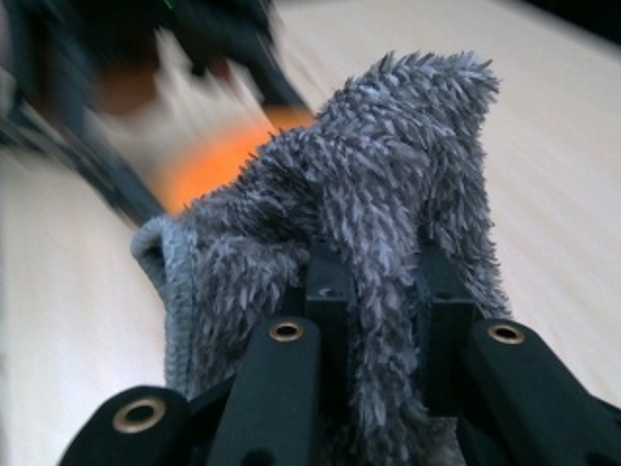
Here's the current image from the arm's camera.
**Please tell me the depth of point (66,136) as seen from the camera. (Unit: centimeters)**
Around 16.0 cm

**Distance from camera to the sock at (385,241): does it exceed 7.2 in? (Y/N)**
N

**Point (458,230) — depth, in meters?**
Around 0.095 m

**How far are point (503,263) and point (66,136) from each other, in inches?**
Around 9.3 in

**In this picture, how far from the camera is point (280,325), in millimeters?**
Around 70 mm

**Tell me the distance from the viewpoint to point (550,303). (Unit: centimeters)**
Around 23.4 cm

